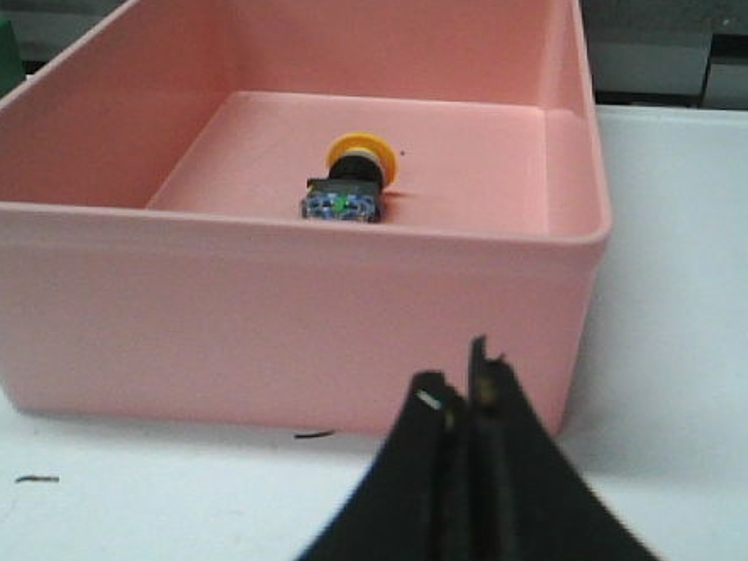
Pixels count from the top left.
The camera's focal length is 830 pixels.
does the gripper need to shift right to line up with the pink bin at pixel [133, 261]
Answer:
No
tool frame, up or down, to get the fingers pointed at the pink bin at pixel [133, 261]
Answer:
To aim directly at the pink bin at pixel [133, 261], the end effector must shift, in its own frame, down.
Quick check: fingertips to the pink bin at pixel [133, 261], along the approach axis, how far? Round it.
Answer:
The pink bin at pixel [133, 261] is 16 centimeters ahead.
